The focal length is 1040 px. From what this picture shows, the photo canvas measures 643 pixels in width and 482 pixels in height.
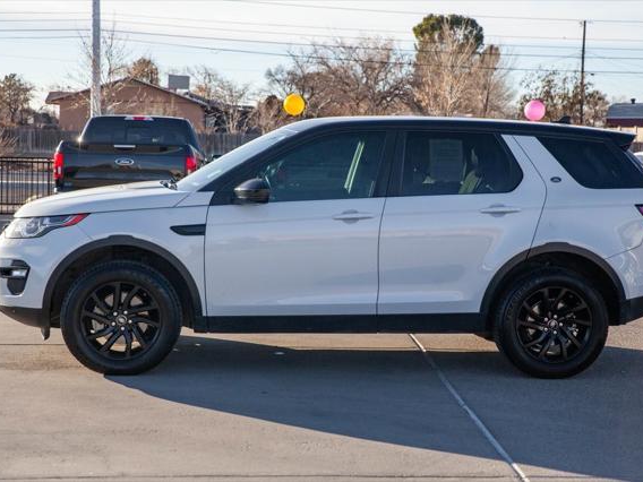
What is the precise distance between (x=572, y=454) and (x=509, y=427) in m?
0.56

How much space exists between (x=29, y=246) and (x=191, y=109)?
52.3 m

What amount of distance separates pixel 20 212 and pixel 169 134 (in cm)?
773

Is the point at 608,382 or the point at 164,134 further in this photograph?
the point at 164,134

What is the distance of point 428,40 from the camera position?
68121 mm

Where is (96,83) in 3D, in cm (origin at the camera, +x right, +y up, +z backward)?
(-656, 461, -3032)

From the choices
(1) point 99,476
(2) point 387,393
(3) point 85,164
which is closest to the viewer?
(1) point 99,476

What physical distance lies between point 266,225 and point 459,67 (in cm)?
4896

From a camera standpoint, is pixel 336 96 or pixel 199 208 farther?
pixel 336 96

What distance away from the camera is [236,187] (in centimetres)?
731

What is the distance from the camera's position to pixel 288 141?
7448 millimetres

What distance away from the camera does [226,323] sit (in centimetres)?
733

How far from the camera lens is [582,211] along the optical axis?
7.55 metres

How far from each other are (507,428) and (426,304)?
136 centimetres

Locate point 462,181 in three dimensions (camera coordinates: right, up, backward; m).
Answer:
(1.02, 0.43, -7.52)

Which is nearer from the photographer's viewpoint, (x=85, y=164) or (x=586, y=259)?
(x=586, y=259)

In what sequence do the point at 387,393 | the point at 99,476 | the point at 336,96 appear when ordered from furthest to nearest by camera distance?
the point at 336,96 > the point at 387,393 > the point at 99,476

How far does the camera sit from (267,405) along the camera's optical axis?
671cm

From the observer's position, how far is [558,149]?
25.3ft

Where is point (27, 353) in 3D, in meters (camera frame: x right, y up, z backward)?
(-2.28, -0.87, -8.06)

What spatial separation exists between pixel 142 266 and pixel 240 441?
184cm

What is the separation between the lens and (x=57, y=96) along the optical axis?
6081 cm

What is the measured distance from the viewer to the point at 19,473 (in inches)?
211
